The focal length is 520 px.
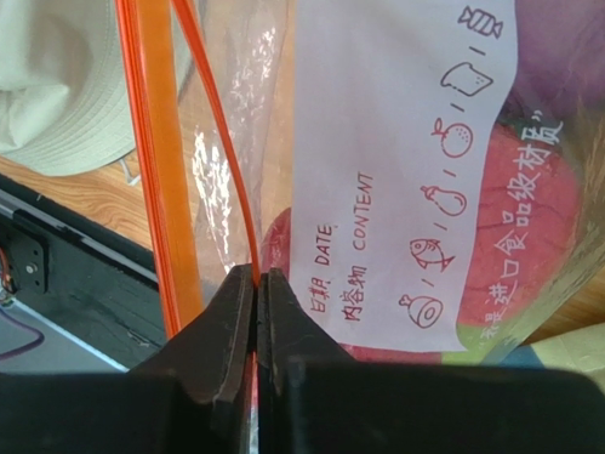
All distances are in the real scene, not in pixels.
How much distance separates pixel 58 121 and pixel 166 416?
0.371 meters

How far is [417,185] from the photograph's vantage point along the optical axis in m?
0.131

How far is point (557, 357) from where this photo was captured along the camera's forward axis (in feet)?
0.937

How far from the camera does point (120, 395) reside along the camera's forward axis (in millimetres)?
33

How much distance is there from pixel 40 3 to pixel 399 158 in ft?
0.829

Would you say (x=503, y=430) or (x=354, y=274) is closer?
(x=503, y=430)

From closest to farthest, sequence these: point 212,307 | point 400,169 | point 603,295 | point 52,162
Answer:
point 212,307 < point 400,169 < point 603,295 < point 52,162

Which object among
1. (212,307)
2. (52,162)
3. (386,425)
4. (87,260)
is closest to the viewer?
(386,425)

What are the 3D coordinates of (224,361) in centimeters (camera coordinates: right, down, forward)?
(-1.2, 2.1, 8.1)

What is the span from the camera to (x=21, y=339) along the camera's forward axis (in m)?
0.603

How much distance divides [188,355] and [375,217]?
6.7cm

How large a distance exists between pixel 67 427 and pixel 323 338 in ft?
0.214

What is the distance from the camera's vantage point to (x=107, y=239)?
0.477 meters

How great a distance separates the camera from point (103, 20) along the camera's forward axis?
1.035ft

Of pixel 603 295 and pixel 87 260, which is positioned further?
pixel 87 260

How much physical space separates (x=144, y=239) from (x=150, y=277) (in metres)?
0.046

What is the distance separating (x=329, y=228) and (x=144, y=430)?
106mm

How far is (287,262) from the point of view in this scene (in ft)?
0.463

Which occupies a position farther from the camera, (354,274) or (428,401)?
(354,274)

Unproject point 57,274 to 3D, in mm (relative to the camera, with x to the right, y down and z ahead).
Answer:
(-252, 49, 517)

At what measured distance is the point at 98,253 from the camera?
485 mm

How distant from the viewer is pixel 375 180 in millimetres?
131

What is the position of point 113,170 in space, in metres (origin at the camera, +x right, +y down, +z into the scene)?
(-0.160, -0.048, 0.428)
